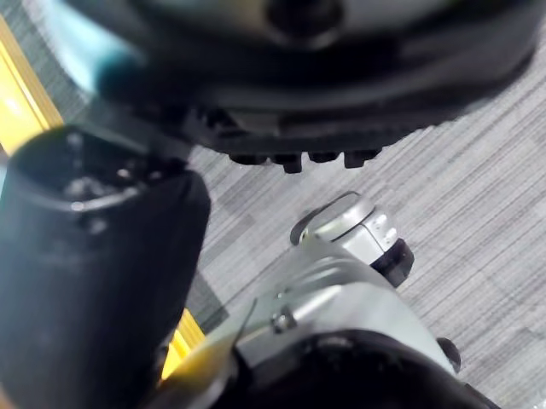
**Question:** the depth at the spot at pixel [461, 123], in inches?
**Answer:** 22.5

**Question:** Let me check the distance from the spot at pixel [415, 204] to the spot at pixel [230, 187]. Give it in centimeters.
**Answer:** 44.0

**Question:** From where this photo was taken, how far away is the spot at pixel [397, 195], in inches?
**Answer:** 23.3

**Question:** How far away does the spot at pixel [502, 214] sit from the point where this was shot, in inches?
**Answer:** 21.8

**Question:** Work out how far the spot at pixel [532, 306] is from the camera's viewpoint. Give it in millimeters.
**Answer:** 541

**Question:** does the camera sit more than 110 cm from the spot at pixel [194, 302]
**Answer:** Nope

